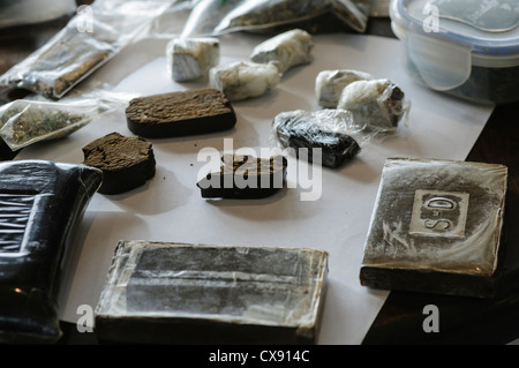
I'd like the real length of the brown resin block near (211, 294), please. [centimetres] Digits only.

11.5

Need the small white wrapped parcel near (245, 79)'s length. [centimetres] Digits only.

4.8

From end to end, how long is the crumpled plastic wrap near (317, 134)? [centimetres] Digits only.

5.5

